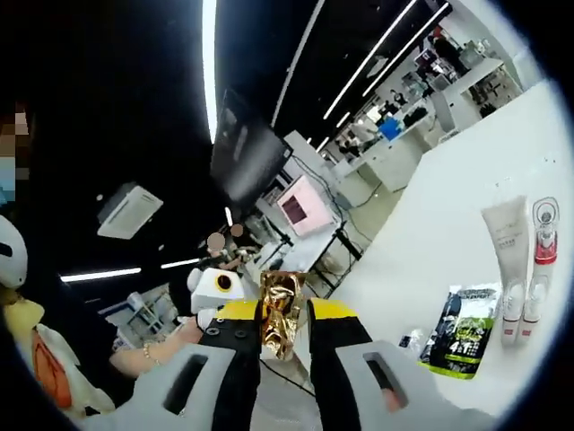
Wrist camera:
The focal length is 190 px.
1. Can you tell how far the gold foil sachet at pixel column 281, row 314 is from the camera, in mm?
124 mm
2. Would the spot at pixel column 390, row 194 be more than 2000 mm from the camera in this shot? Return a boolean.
True
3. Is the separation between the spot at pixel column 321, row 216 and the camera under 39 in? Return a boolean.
True
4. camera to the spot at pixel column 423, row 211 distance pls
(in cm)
51.1 cm
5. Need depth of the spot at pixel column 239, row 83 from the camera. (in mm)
2218 mm
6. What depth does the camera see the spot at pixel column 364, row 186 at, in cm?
365.0 cm
